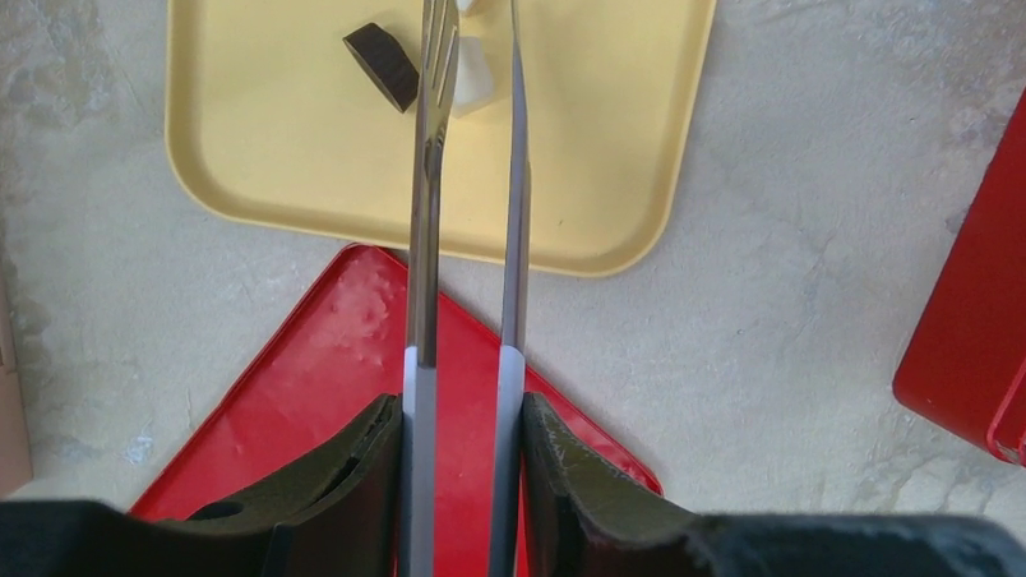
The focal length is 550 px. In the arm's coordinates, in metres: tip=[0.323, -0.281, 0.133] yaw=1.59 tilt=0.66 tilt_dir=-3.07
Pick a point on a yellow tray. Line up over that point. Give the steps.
Yellow tray: pixel (287, 134)
Going straight down, the gripper lands at: (483, 324)
Error right in the image: about -0.088 m
Error up in the image: about 0.086 m
Image right, in the arm's axes = (cos(yaw), sin(yaw)) = (cos(1.59), sin(1.59)) = (-0.019, 1.000)
Image up, in the arm's axes = (-sin(yaw), cos(yaw)) = (-1.000, -0.019)
Move = error right * image right + error up * image up = -0.088 * (-0.019, 1.000) + 0.086 * (-1.000, -0.019) = (-0.084, -0.090) m
Goal = tip + move = (0.323, -0.281) + (-0.084, -0.090) = (0.239, -0.371) m
Distance to move = sqrt((-0.084)^2 + (-0.090)^2) = 0.123 m
Lined up before moving (within 0.02 m)? 0.123 >= 0.02, so no
